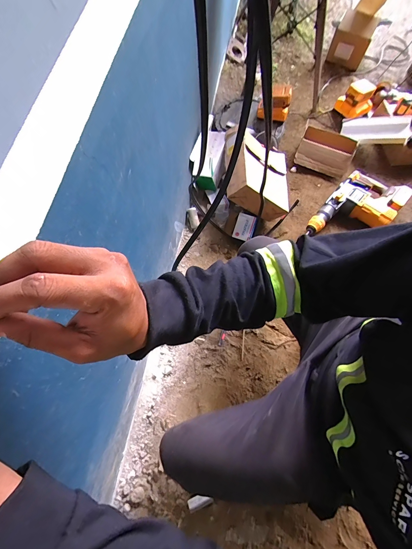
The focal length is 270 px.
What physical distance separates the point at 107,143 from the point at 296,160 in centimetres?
97.9

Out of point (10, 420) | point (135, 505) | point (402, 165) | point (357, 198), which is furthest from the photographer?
point (402, 165)

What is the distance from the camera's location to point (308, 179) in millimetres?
1134

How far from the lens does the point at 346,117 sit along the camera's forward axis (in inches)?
47.67

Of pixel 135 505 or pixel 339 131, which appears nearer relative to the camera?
pixel 135 505

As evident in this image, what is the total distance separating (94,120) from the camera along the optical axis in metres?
0.347

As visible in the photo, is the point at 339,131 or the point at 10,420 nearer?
the point at 10,420

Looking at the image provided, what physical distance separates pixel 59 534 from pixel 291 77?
187.2 centimetres

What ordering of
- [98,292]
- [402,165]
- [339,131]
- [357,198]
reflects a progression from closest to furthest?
[98,292], [357,198], [402,165], [339,131]

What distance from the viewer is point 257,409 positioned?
566 millimetres

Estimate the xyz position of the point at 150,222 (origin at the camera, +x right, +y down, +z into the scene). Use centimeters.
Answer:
(-14.0, -13.0, 66.9)

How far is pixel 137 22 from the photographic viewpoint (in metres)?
0.411

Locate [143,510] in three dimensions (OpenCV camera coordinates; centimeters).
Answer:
(-17.5, 66.6, 75.6)

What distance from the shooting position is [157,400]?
33.17 inches

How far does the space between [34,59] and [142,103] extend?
0.282m

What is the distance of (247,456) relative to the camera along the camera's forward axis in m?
0.519

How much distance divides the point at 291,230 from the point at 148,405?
80.9cm

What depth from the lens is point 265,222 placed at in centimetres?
106.9

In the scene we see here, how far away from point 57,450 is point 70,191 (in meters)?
0.394

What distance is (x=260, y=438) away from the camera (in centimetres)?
52.5

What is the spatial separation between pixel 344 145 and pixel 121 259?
4.005 ft

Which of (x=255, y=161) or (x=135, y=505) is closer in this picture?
(x=135, y=505)

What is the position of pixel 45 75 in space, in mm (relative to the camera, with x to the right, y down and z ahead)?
(-150, -186, 251)
